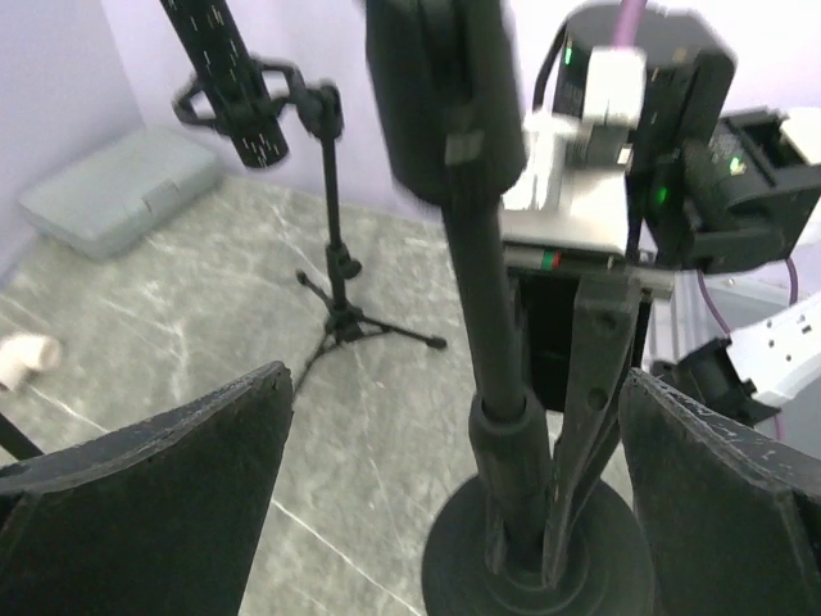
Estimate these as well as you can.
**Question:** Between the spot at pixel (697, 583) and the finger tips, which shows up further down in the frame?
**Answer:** the spot at pixel (697, 583)

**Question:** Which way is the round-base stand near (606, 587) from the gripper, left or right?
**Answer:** right

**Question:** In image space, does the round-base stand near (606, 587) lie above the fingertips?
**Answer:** no

